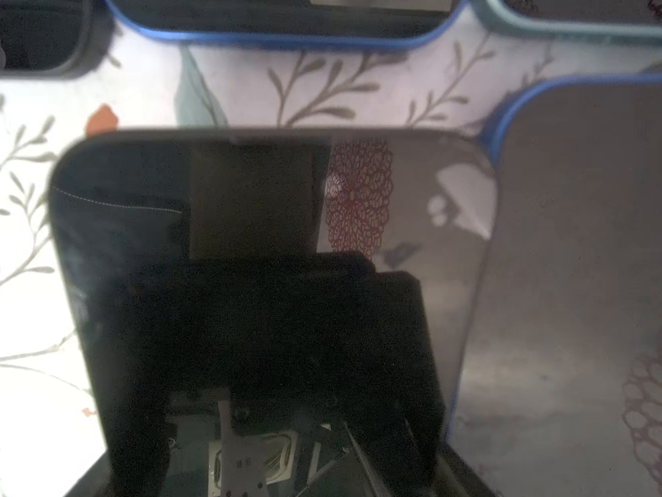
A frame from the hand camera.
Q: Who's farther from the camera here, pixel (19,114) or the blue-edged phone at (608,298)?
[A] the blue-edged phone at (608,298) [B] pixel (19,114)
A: A
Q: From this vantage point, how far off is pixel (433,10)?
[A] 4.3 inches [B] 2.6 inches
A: B
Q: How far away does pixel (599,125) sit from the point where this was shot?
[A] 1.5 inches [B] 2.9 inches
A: B
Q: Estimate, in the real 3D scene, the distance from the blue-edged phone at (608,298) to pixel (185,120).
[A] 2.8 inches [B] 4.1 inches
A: B
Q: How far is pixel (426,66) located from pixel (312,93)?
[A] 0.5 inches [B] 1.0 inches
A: B
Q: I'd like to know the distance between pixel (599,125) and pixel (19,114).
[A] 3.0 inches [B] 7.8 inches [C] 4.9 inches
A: C
